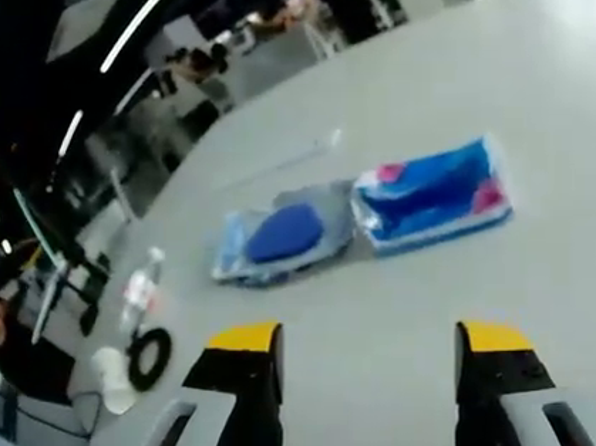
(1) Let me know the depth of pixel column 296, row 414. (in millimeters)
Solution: 205
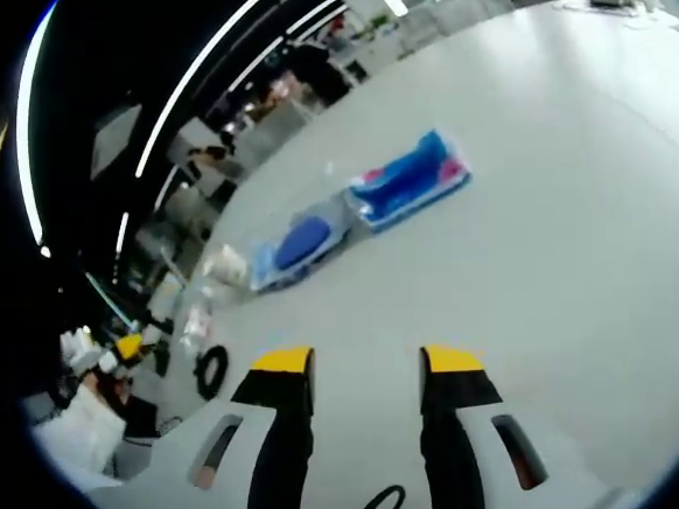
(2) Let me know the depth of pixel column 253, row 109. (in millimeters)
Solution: 2084
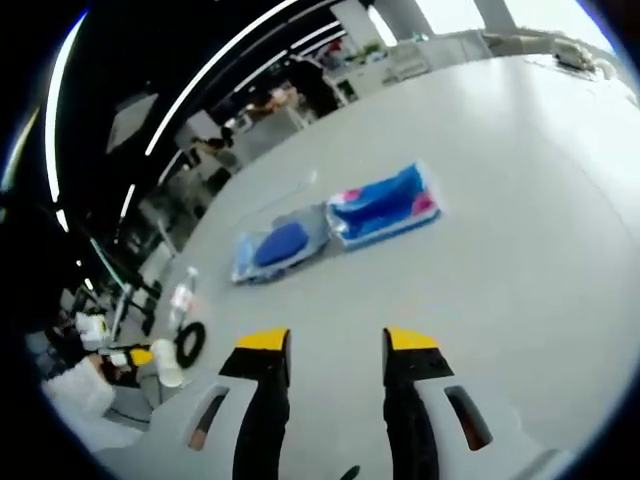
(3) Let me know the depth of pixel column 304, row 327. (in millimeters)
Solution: 221
